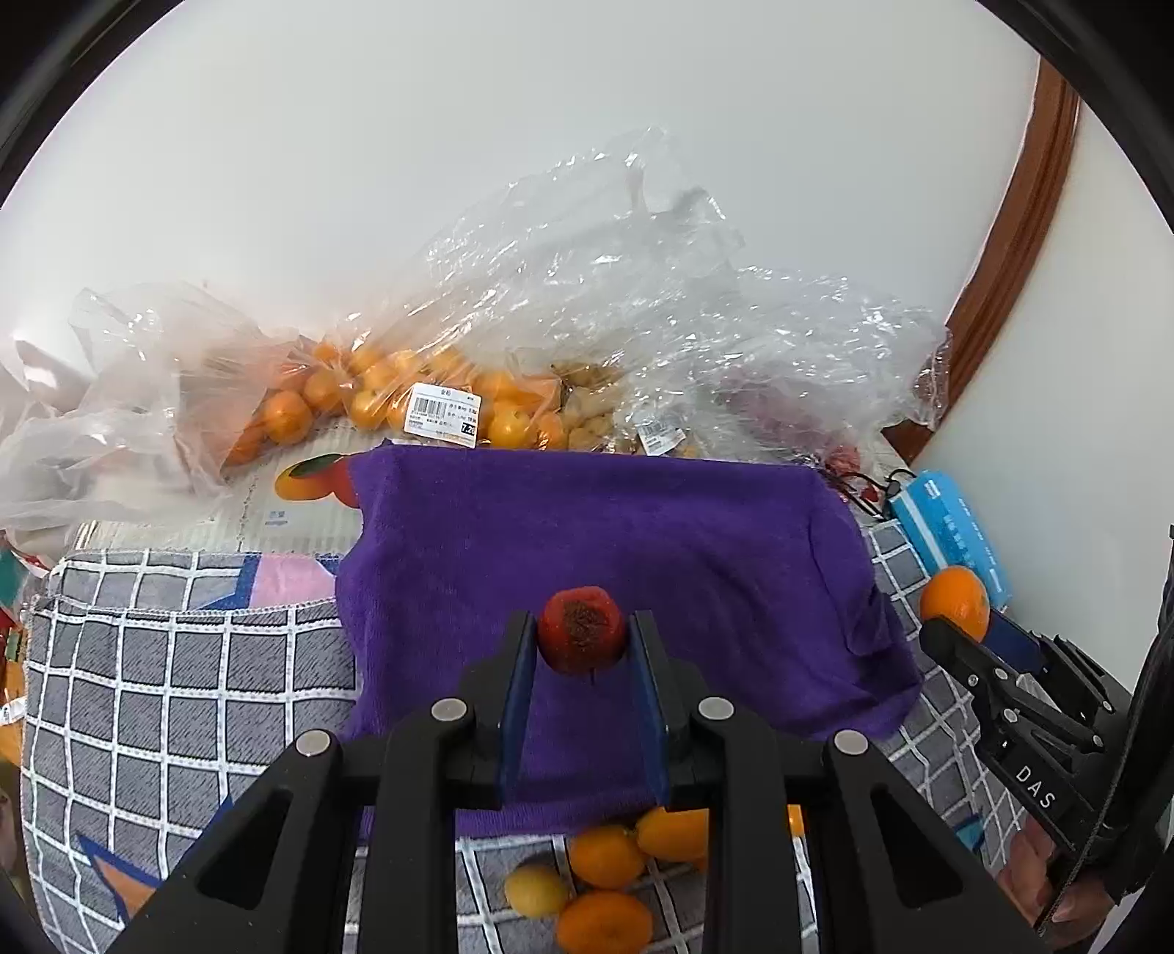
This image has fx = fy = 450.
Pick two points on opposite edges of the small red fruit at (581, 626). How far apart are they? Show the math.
Actual span ≈ 2.3 cm
Edges: (574, 588), (590, 673)
Span in the image = √((590 − 574)² + (673 − 588)²) = 86 px
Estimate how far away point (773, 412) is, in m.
0.319
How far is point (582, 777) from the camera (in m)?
0.190
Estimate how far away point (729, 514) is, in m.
0.331
